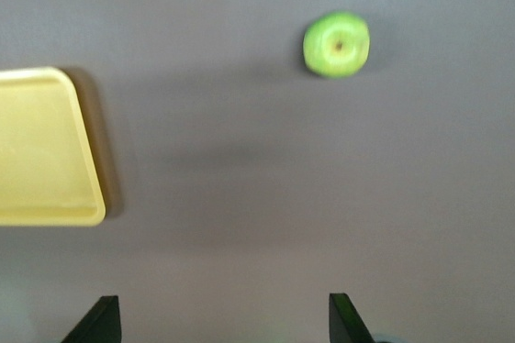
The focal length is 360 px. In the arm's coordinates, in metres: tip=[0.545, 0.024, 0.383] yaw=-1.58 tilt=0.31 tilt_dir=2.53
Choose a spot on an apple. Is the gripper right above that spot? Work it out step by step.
Apple: pixel (336, 41)
Going straight down, the gripper lands at: (285, 118)
Gap right in the image ≈ 0.060 m
Gap up in the image ≈ 0.106 m
Image right, in the arm's axes = (cos(yaw), sin(yaw)) = (cos(-1.58), sin(-1.58)) = (-0.009, -1.000)
Image up, in the arm's axes = (-sin(yaw), cos(yaw)) = (1.000, -0.009)
Move = gap right · image right + gap up · image up = 0.060 · (-0.009, -1.000) + 0.106 · (1.000, -0.009) = (0.105, -0.061) m
New position = tip + move = (0.545, 0.024) + (0.105, -0.061) = (0.650, -0.037) m
Distance to move = √(0.105² + (-0.061)²) = 0.121 m
Lined up (within 0.02 m)? 0.121 ≥ 0.02, so no
